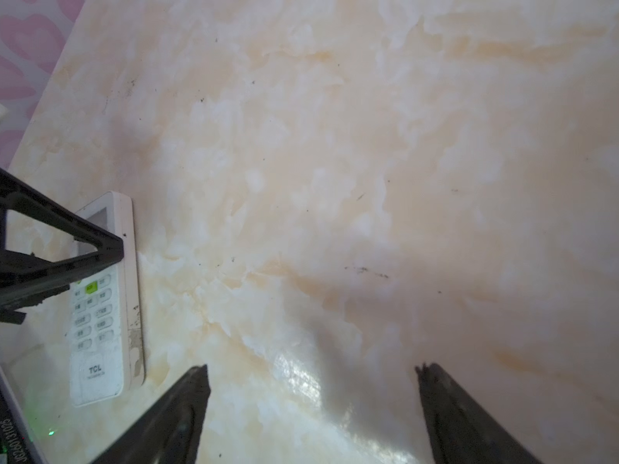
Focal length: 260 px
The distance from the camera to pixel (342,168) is 14.8 centimeters.
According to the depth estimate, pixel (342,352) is 13.0 centimeters from the camera.
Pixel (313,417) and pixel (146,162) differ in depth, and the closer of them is pixel (313,417).
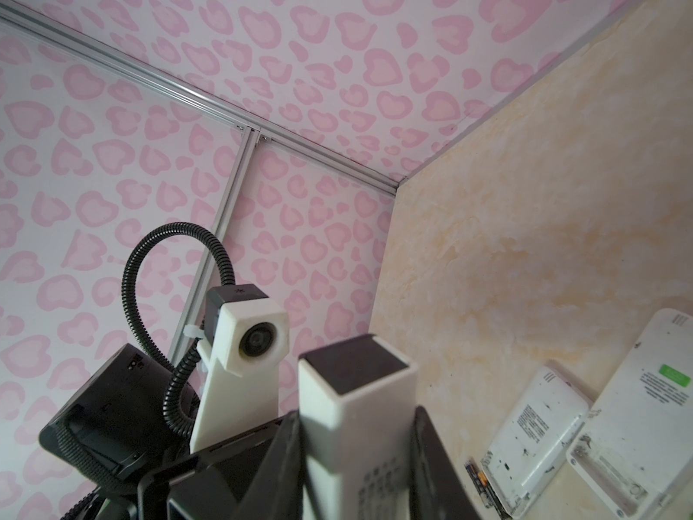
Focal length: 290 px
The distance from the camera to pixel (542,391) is 26.5 centimeters.
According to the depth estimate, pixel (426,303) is 50.4 centimeters from the camera.
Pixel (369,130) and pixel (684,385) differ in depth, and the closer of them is pixel (684,385).
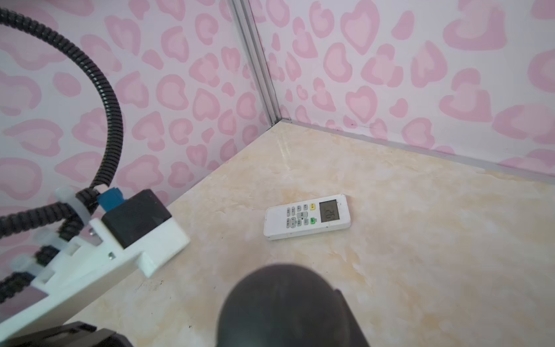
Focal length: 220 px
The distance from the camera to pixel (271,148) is 54.1 centimeters.
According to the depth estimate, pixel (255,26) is 56.1 centimeters from the camera.
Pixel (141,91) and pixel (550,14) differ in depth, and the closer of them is pixel (550,14).
